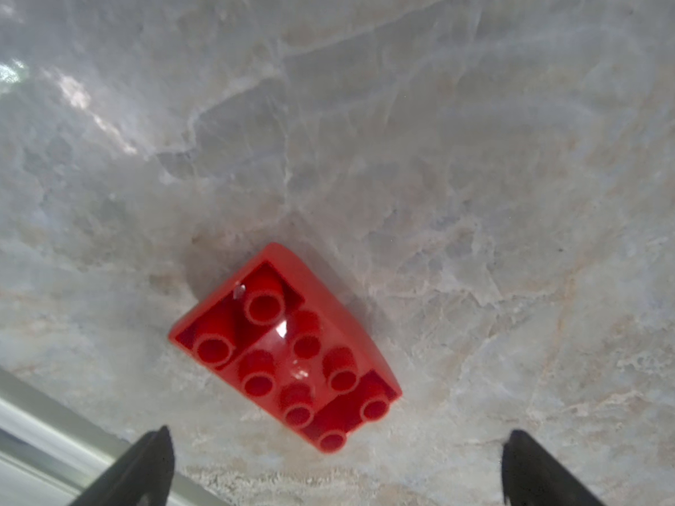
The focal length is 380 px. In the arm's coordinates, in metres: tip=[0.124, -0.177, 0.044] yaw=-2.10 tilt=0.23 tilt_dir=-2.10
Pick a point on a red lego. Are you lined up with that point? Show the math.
Red lego: at (271, 331)
Where the gripper would land: (319, 396)
Error right in the picture ~ -0.012 m
Error up in the picture ~ 0.023 m
Picture right, in the arm's axes = (cos(yaw), sin(yaw)) = (cos(-2.10), sin(-2.10)) = (-0.505, -0.863)
Picture up, in the arm's axes = (-sin(yaw), cos(yaw)) = (0.863, -0.505)
Move = error right * picture right + error up * picture up = -0.012 * (-0.505, -0.863) + 0.023 * (0.863, -0.505) = (0.026, -0.001) m
Target = tip + move = (0.124, -0.177) + (0.026, -0.001) = (0.150, -0.178) m
Distance to move = sqrt(0.026**2 + (-0.001)**2) = 0.026 m
Lined up (within 0.02 m)? 0.026 >= 0.02, so no
